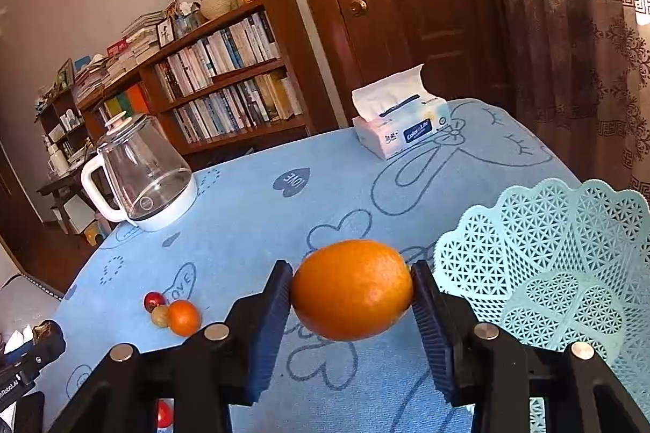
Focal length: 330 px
The camera depth at the tissue pack is 47 cm.
The width of the orange at (350, 289) is 4 cm.
The z-distance from the camera to the orange at (350, 289) is 10 cm.
